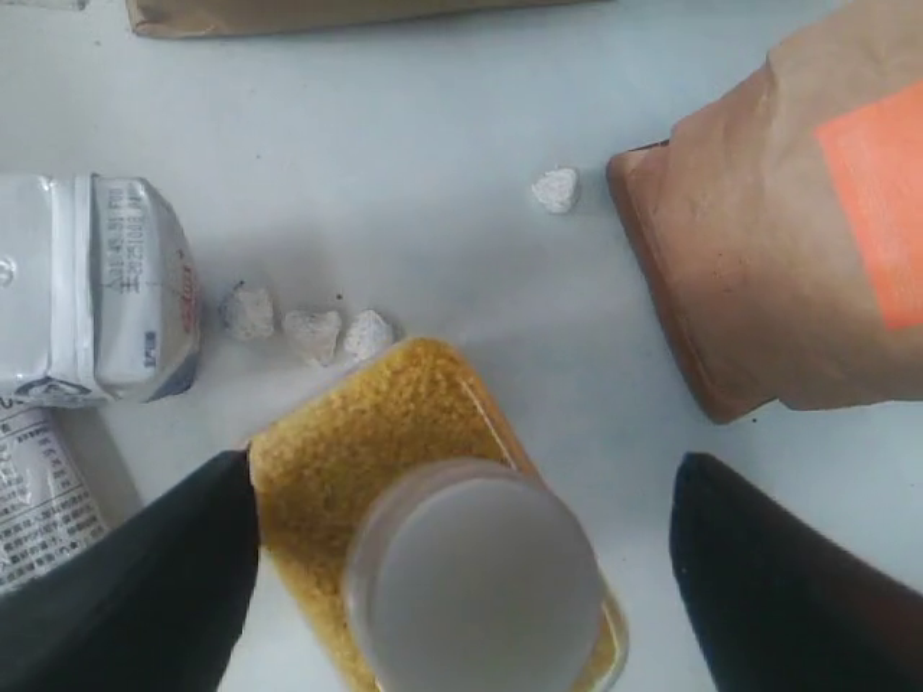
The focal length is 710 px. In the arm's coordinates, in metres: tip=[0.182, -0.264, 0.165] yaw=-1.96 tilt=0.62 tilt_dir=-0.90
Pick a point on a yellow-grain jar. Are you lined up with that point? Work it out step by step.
Yellow-grain jar: pixel (433, 433)
Where the gripper would land if lowered straight down: (469, 503)
Error right in the picture: about -0.004 m
Error up in the picture: about 0.011 m
Picture right, in the arm's axes = (cos(yaw), sin(yaw)) = (cos(-1.96), sin(-1.96)) = (-0.379, -0.925)
Picture up, in the arm's axes = (-sin(yaw), cos(yaw)) = (0.925, -0.379)
Move = error right * picture right + error up * picture up = -0.004 * (-0.379, -0.925) + 0.011 * (0.925, -0.379) = (0.012, 0.000) m
New position = tip + move = (0.182, -0.264) + (0.012, 0.000) = (0.194, -0.264) m
Length of the move = sqrt(0.012^2 + 0.000^2) = 0.012 m
Lined up (within 0.02 m)? 0.012 < 0.02, so yes
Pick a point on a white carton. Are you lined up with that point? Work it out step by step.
White carton: pixel (94, 287)
Where the gripper would land if lowered straight down: (469, 503)
Error right in the picture: about -0.066 m
Error up in the picture: about 0.041 m
Picture right, in the arm's axes = (cos(yaw), sin(yaw)) = (cos(-1.96), sin(-1.96)) = (-0.379, -0.925)
Picture up, in the arm's axes = (-sin(yaw), cos(yaw)) = (0.925, -0.379)
Move = error right * picture right + error up * picture up = -0.066 * (-0.379, -0.925) + 0.041 * (0.925, -0.379) = (0.063, 0.046) m
New position = tip + move = (0.182, -0.264) + (0.063, 0.046) = (0.245, -0.218) m
Length of the move = sqrt(0.063^2 + 0.046^2) = 0.078 m
Lined up (within 0.02 m)? 0.078 >= 0.02, so no
